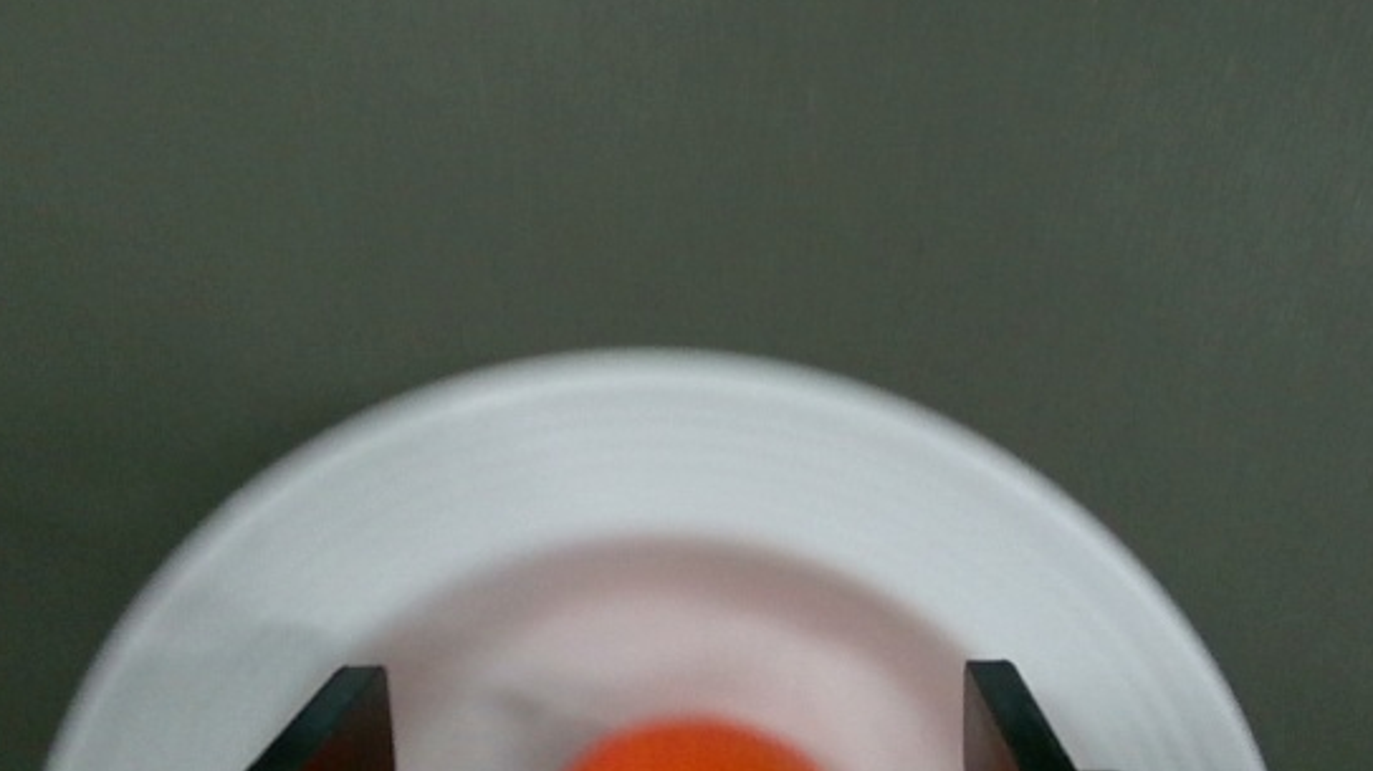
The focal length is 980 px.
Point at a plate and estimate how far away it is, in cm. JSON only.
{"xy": [575, 547], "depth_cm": 17.5}
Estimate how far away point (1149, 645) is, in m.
0.171
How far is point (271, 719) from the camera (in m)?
0.171
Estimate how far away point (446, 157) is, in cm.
19.4
